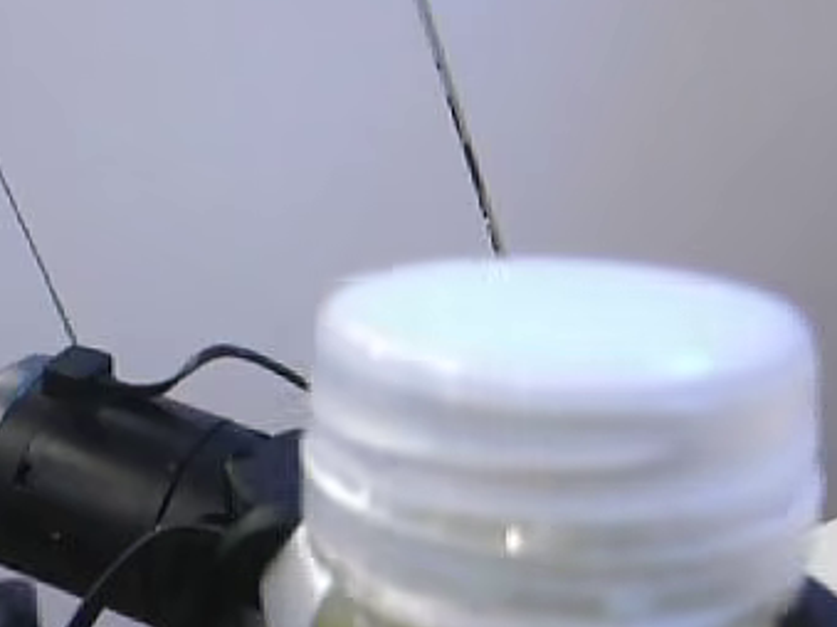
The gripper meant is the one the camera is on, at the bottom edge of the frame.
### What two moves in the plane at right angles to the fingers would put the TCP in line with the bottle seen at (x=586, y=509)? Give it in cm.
Right by 1.5 cm, up by 2.5 cm.

